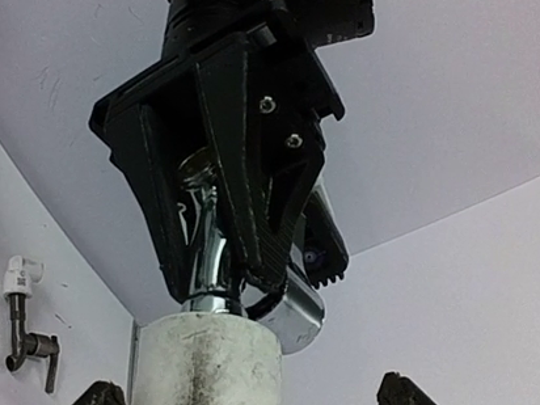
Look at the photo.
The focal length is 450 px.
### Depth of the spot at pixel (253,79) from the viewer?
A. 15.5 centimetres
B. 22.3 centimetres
A. 15.5 centimetres

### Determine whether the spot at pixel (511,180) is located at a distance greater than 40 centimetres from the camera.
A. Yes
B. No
A. Yes

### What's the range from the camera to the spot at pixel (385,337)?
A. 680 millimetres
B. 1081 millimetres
A. 680 millimetres

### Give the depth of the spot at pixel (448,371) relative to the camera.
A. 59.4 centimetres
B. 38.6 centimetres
A. 59.4 centimetres

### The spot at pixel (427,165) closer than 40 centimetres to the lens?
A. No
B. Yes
A. No

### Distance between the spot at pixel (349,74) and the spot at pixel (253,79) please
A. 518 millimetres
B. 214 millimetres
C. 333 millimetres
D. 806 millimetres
A. 518 millimetres

